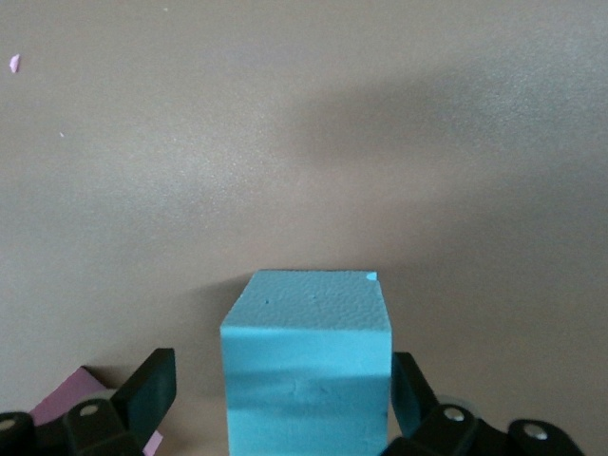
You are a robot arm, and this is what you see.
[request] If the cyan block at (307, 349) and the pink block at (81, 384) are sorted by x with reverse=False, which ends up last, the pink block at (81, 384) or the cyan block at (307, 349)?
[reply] The cyan block.
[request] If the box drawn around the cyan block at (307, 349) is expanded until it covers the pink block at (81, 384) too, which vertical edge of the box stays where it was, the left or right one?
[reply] Right.
